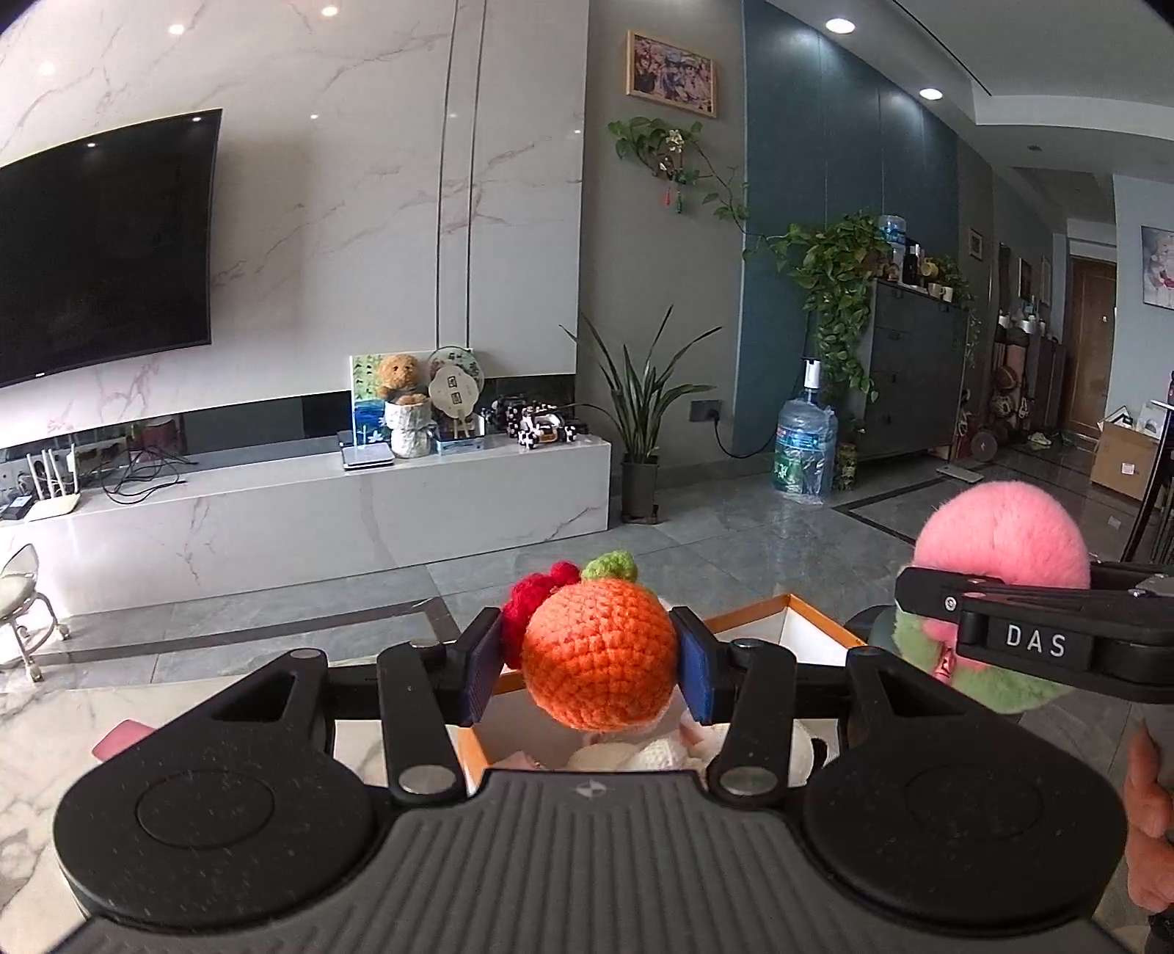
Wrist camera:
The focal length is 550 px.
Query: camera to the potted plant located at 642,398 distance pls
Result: 70.6 inches.
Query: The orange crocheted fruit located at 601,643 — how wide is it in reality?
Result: 1.4 inches.
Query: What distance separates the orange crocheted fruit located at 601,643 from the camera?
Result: 4.5 inches.
